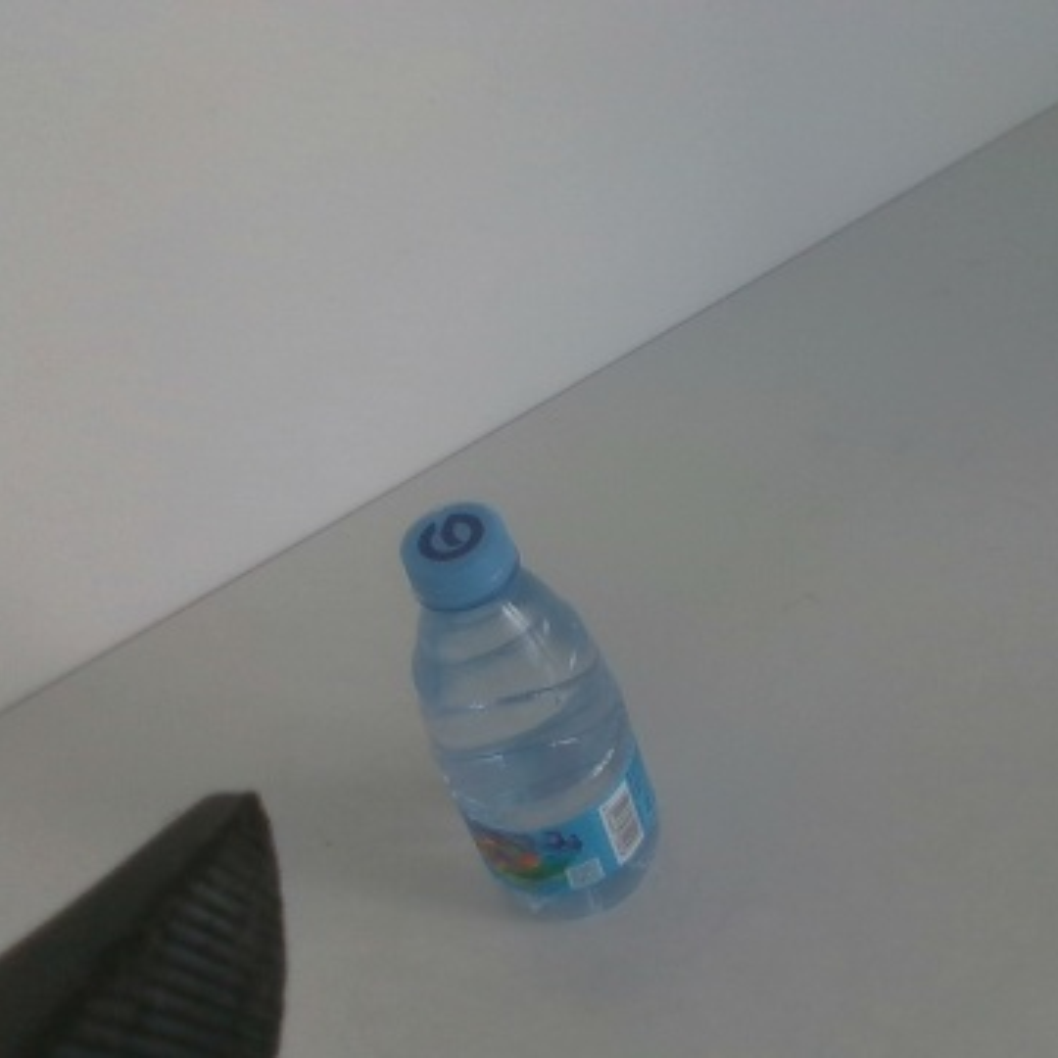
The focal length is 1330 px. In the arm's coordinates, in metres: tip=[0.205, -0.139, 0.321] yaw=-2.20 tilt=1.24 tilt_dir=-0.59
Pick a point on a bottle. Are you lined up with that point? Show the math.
Bottle: pixel (539, 736)
Where the gripper would land if it went straight down: below the image
Error right in the image ≈ -0.073 m
Error up in the image ≈ 0.207 m
Image right, in the arm's axes = (cos(yaw), sin(yaw)) = (cos(-2.20), sin(-2.20)) = (-0.589, -0.808)
Image up, in the arm's axes = (-sin(yaw), cos(yaw)) = (0.808, -0.589)
Move = error right × image right + error up × image up = -0.073 × (-0.589, -0.808) + 0.207 × (0.808, -0.589) = (0.210, -0.063) m
Goal = tip + move = (0.205, -0.139) + (0.210, -0.063) = (0.415, -0.202) m
Length of the move = √(0.210² + (-0.063)²) = 0.219 m
Lined up (within 0.02 m)? 0.219 ≥ 0.02, so no
